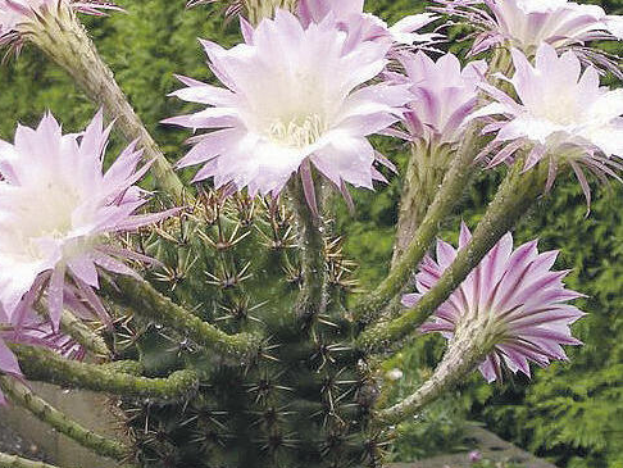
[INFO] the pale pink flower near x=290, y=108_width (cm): 9.9
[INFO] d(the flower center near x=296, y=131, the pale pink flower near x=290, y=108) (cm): 1.1
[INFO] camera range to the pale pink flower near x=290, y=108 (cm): 75.2
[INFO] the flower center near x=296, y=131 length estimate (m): 0.025
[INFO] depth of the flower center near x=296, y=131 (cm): 74.8
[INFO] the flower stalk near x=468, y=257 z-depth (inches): 31.8
